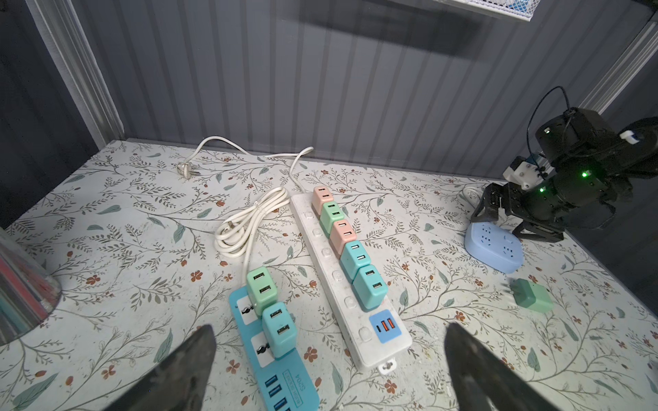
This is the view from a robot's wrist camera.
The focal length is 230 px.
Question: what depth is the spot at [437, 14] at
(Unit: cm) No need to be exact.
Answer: 48 cm.

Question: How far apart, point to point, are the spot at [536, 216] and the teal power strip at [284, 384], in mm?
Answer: 460 mm.

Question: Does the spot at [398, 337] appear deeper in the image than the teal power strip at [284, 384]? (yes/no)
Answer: Yes.

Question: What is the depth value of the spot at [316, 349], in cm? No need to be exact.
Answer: 30 cm.

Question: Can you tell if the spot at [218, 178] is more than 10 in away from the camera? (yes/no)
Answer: Yes.

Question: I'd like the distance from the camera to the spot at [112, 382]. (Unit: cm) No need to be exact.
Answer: 25 cm.

